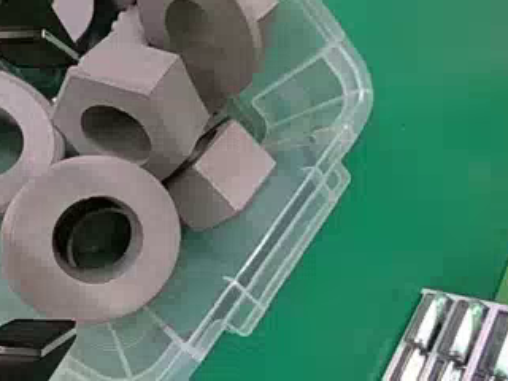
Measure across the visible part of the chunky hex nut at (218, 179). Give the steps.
Real size ≈ 4.9 cm
Edge pixels: (197, 159), (245, 205)
Size in the image = √((245 − 197)² + (205 − 159)²) = 66 px
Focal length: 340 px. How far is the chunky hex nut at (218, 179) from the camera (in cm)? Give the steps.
Depth = focal length × real size / size in the image = 340 × 4.9 / 66 = 25.2 cm
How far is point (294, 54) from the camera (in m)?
0.273
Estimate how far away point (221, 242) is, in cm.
24.9
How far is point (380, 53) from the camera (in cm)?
47.3
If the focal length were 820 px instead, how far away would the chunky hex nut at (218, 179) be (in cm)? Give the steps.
Depth = focal length × real size / size in the image = 820 × 4.9 / 66 = 60.9 cm
